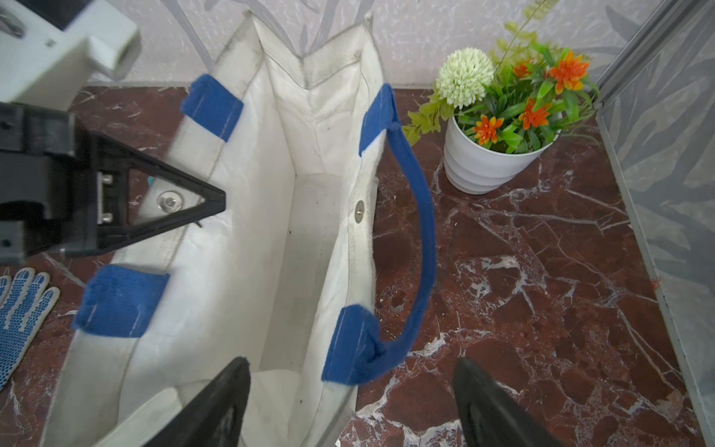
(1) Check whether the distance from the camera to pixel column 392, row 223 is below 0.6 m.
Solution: yes
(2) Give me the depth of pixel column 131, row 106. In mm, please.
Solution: 567 mm
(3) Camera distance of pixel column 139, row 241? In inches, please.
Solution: 6.5 in
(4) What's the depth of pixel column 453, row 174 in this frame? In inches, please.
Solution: 15.3 in
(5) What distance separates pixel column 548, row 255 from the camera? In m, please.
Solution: 0.359 m
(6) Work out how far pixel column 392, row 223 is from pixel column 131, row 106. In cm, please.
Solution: 63.7 cm
